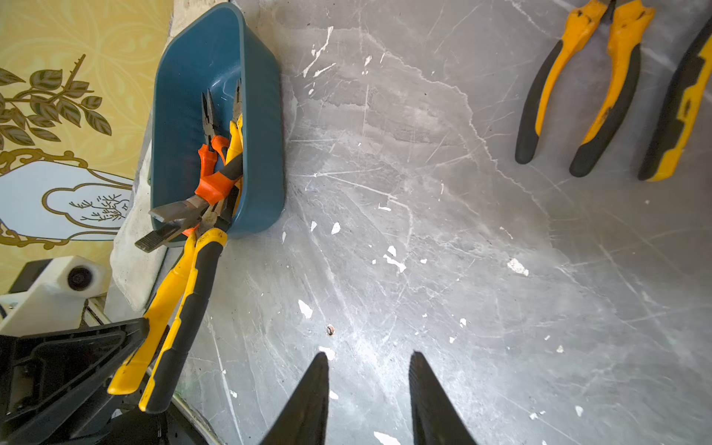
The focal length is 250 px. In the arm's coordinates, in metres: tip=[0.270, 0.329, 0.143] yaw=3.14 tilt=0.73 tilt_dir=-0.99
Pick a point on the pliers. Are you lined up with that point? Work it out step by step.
Pliers: pixel (631, 16)
Going straight down, the gripper lands at: (433, 307)
Offset right in the image ≈ 0.135 m
Offset up in the image ≈ 0.185 m
Image right, in the arm's axes = (cos(yaw), sin(yaw)) = (cos(3.14), sin(3.14)) = (-1.000, 0.002)
Image up, in the arm's axes = (-sin(yaw), cos(yaw)) = (-0.002, -1.000)
Move = offset right × image right + offset up × image up = 0.135 × (-1.000, 0.002) + 0.185 × (-0.002, -1.000) = (-0.135, -0.185) m
Target = tip + move = (0.270, 0.329) + (-0.135, -0.185) = (0.135, 0.144) m
Length of the move = √((-0.135)² + (-0.185)²) = 0.229 m
Lined up (within 0.02 m)? 0.229 ≥ 0.02, so no
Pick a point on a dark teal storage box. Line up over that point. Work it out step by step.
Dark teal storage box: pixel (216, 51)
Going straight down, the gripper lands at: (433, 307)
Offset right in the image ≈ -0.254 m
Offset up in the image ≈ 0.280 m
Image right, in the arm's axes = (cos(yaw), sin(yaw)) = (cos(3.14), sin(3.14)) = (-1.000, 0.002)
Image up, in the arm's axes = (-sin(yaw), cos(yaw)) = (-0.002, -1.000)
Move = offset right × image right + offset up × image up = -0.254 × (-1.000, 0.002) + 0.280 × (-0.002, -1.000) = (0.253, -0.281) m
Target = tip + move = (0.270, 0.329) + (0.253, -0.281) = (0.523, 0.048) m
Length of the move = √(0.253² + (-0.281)²) = 0.378 m
Lined up before moving (within 0.02 m)? 0.378 ≥ 0.02, so no
